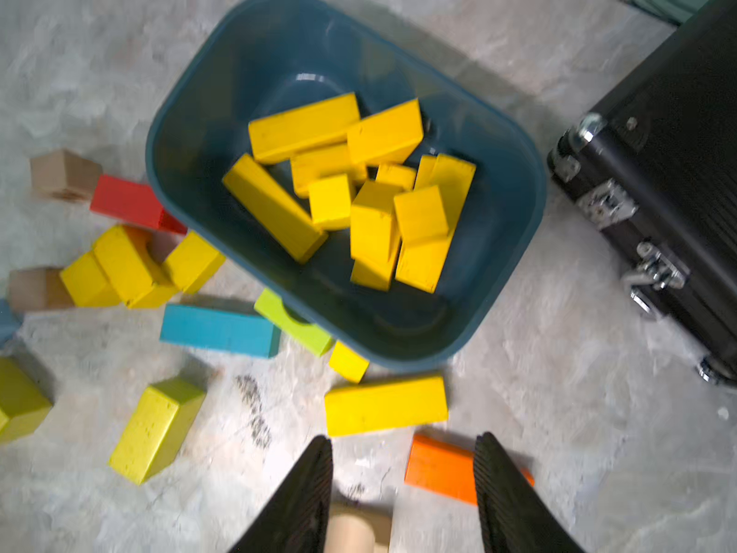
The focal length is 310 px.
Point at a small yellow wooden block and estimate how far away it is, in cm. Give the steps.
Location: (266, 200)
Edge pixels: (233, 165), (315, 251)
Apparent size = sqrt((315 - 233)^2 + (251 - 165)^2) = 119 px
Real size: about 9.3 cm
Depth = focal length * real size / apparent size = 310 * 9.3 / 119 = 24.2 cm
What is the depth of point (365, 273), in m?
0.235
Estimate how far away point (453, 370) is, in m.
0.243
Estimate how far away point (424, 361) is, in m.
0.179
